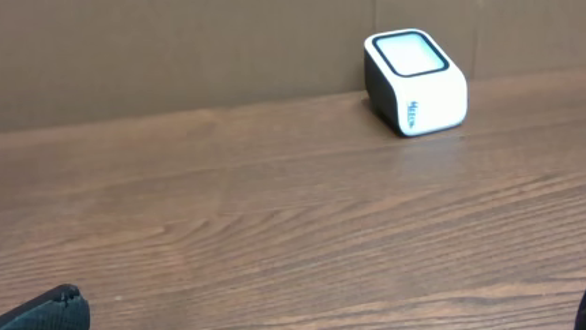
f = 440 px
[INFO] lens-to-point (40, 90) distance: 618 mm
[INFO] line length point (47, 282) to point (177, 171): 169 mm
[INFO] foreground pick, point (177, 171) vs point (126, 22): Point (177, 171)
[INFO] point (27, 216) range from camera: 440 mm
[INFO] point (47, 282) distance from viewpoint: 357 mm
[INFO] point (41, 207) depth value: 449 mm
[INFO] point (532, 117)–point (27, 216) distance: 554 mm
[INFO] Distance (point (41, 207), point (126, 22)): 261 mm
